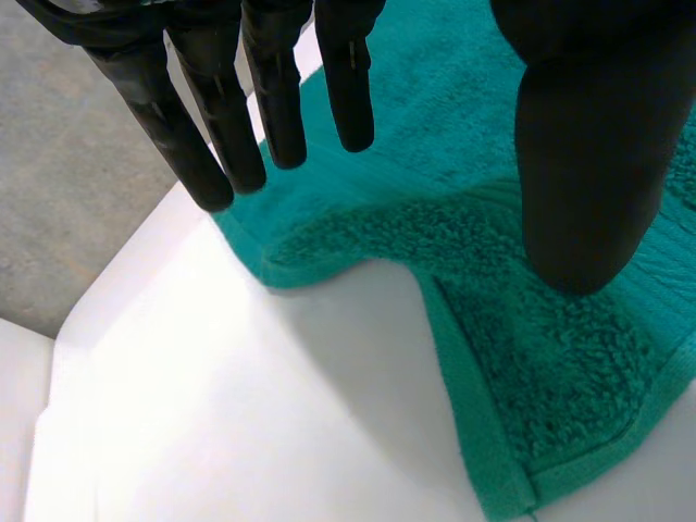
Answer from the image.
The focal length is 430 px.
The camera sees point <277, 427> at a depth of 0.187 m.
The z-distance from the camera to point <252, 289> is 0.262 m.
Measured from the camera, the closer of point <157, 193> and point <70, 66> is point <70, 66>.
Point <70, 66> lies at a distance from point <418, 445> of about 0.506 m.
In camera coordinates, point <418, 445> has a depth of 0.143 m.
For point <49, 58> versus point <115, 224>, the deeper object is point <115, 224>.
